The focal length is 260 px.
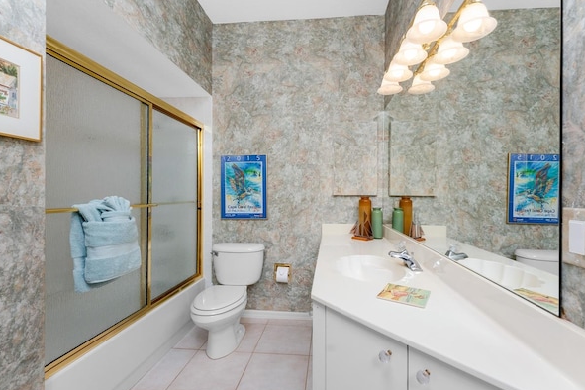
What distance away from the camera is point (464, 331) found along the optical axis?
29.8 inches

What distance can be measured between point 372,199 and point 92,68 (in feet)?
6.94

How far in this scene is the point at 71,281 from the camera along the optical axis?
1286mm

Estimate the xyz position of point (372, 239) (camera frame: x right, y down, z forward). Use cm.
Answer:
(64, 35, 206)

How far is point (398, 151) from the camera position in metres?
1.92

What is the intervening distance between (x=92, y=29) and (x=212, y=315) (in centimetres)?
183

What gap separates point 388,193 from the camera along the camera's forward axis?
2.12 meters

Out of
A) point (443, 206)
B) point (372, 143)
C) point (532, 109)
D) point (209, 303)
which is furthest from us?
point (372, 143)

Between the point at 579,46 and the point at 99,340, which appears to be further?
the point at 99,340

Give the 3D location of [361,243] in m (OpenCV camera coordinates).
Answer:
(0.51, 0.36, 1.90)

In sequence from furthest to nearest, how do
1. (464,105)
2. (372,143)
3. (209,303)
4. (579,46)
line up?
(372,143), (209,303), (464,105), (579,46)

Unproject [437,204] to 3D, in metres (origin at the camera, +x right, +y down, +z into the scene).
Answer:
(0.76, 0.05, 1.35)

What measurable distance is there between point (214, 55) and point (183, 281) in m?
2.07

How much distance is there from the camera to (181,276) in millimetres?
2222

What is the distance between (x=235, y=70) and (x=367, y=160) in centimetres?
149

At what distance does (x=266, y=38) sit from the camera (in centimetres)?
238

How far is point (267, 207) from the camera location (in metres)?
2.38

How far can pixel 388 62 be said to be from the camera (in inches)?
83.7

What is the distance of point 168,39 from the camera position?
1798 mm

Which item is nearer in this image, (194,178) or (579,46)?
(579,46)

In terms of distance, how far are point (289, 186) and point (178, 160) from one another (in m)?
0.97

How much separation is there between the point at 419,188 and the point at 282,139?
4.10 ft

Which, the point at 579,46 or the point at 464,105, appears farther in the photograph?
the point at 464,105
